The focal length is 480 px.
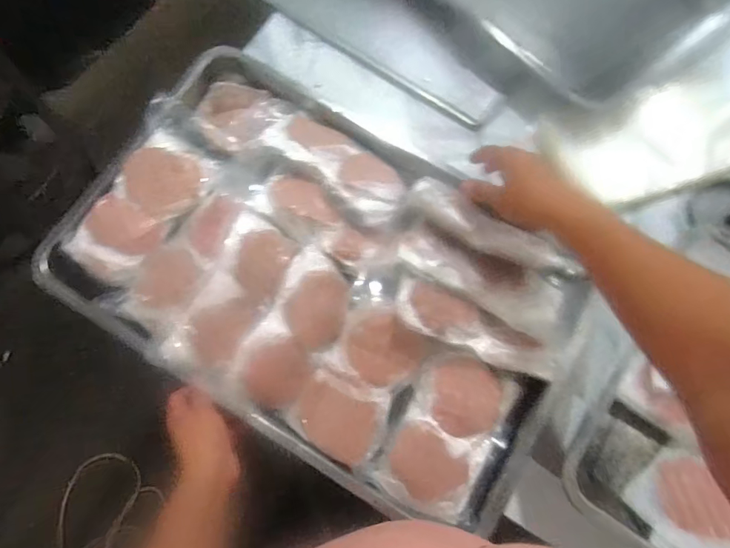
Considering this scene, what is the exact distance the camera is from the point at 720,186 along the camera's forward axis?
2.253ft

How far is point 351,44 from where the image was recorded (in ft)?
2.466

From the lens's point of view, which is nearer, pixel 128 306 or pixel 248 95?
pixel 128 306

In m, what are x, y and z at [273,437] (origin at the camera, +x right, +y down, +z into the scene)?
(-0.097, 0.172, 0.482)

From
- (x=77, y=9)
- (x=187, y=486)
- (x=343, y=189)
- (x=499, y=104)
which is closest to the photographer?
(x=187, y=486)

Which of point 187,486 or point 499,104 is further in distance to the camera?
point 499,104

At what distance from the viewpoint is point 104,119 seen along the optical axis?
4.614ft

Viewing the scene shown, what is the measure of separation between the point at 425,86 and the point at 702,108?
40.7 cm

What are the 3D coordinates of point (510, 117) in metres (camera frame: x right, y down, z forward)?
(0.200, -0.218, 0.708)

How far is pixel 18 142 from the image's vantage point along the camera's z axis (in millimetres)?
1266

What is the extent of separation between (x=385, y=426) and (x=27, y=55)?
4.478 ft

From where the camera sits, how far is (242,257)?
525mm

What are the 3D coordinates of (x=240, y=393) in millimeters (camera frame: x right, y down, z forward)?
(-133, 128, 489)

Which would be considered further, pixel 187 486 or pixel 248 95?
pixel 248 95

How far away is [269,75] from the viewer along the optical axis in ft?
2.139

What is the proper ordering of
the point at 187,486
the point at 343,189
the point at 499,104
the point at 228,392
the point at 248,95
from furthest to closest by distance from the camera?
the point at 499,104
the point at 248,95
the point at 343,189
the point at 228,392
the point at 187,486

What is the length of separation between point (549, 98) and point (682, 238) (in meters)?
0.244

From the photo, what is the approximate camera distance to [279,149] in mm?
580

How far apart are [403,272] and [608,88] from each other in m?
0.434

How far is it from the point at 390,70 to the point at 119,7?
1.023m

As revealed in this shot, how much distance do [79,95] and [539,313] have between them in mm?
1412

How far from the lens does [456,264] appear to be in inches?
21.96

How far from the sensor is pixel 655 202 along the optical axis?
2.205 ft
